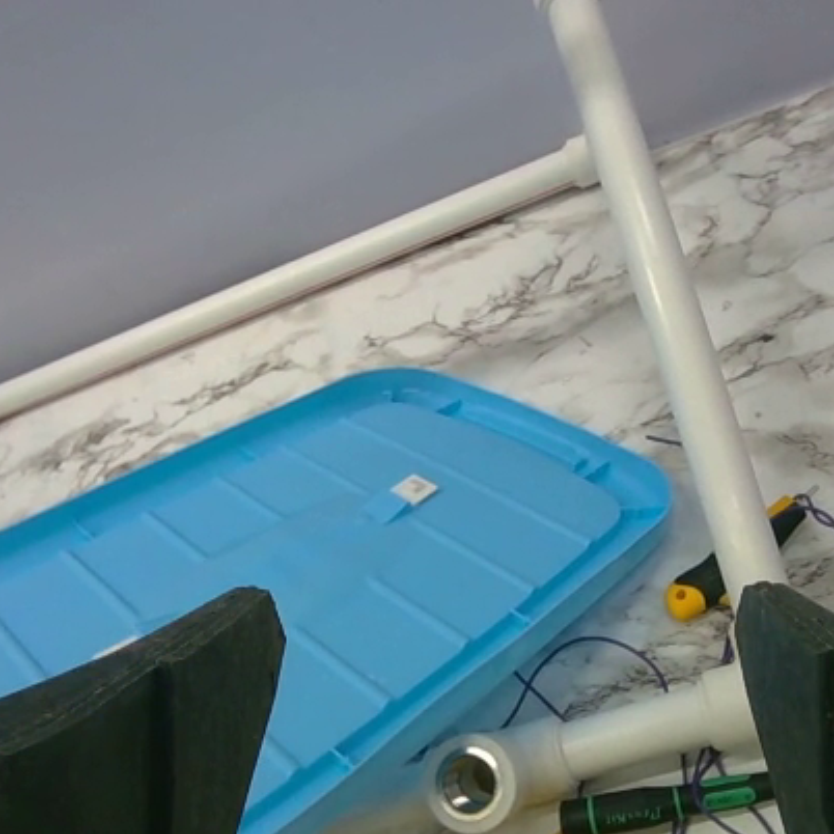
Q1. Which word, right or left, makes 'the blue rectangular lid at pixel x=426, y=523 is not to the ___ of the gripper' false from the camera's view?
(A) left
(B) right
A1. A

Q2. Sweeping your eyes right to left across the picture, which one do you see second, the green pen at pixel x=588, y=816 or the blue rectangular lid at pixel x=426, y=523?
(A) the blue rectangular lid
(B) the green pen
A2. A

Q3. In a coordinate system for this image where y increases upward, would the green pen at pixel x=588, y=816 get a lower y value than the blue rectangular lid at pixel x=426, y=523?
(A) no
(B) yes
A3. B

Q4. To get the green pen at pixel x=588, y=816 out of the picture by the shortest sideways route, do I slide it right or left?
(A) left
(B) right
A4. B

